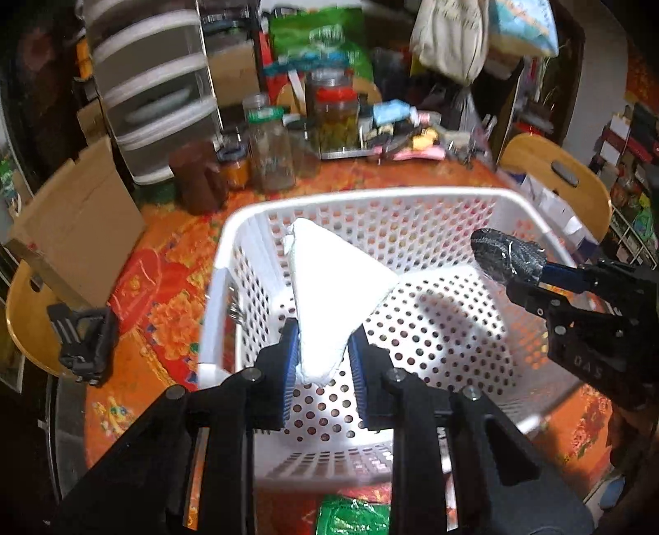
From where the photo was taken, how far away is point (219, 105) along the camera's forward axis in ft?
2.298

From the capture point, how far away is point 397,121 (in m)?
0.504

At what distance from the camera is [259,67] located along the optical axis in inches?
26.66

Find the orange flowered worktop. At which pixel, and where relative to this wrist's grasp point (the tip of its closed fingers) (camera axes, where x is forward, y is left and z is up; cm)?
(164,296), offset (18.0, 22.6, -1.6)

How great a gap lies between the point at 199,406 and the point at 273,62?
3.405 ft

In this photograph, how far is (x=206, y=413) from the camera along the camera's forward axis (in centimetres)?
6.0

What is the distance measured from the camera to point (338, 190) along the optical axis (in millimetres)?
444

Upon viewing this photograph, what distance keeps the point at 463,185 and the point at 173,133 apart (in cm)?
58.0

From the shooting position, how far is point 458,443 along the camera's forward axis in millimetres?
51

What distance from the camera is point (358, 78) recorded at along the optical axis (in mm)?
772

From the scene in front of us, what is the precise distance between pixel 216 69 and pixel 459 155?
0.775 m

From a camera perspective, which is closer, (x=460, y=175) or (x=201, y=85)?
(x=201, y=85)

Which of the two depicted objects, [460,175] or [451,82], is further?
[451,82]

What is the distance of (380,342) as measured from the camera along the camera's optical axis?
247 mm

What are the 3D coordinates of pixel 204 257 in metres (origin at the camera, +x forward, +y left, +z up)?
(0.355, 0.178, 0.006)

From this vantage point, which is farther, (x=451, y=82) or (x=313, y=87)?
(x=451, y=82)

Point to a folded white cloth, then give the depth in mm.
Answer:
(333, 296), 123 mm

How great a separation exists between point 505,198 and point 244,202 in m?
0.406

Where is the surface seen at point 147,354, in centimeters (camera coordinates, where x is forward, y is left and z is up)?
(25.4, 22.5, -12.0)

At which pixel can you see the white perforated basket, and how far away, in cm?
(362, 198), 22.3 cm
